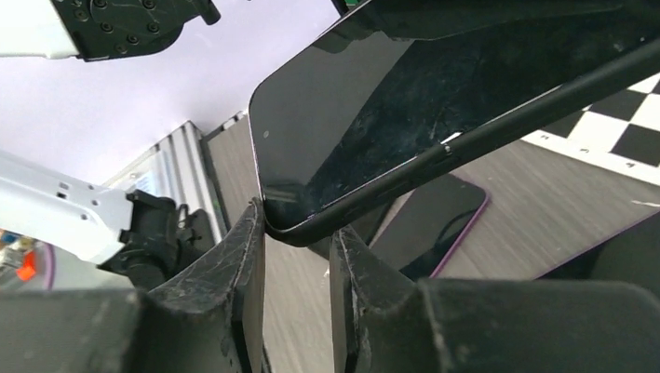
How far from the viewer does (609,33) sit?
9.8cm

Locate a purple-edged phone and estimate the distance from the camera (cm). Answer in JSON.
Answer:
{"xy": [433, 218], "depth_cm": 41.4}

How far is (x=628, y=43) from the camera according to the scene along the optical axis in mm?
95

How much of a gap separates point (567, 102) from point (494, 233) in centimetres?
31.3

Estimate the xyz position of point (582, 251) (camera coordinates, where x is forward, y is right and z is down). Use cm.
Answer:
(35.1, 21.3, 5.5)

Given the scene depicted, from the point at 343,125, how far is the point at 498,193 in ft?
1.072

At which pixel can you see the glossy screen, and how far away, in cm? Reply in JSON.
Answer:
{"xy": [331, 111], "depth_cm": 12.9}

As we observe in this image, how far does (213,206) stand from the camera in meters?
0.566

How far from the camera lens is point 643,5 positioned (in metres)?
0.097

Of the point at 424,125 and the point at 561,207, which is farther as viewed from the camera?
the point at 561,207

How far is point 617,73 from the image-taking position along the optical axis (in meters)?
0.095

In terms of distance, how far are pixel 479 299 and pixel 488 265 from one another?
0.371 metres

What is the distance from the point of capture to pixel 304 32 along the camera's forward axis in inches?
26.29

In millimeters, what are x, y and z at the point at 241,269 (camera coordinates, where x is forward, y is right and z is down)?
(91, -20, 19)

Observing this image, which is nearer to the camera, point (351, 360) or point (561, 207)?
point (351, 360)

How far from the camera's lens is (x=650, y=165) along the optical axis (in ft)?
1.187

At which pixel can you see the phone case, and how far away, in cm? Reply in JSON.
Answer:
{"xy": [297, 231], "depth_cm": 12.1}

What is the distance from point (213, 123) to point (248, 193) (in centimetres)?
23.8

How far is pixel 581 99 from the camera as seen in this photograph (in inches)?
3.90

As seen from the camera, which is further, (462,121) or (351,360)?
(462,121)
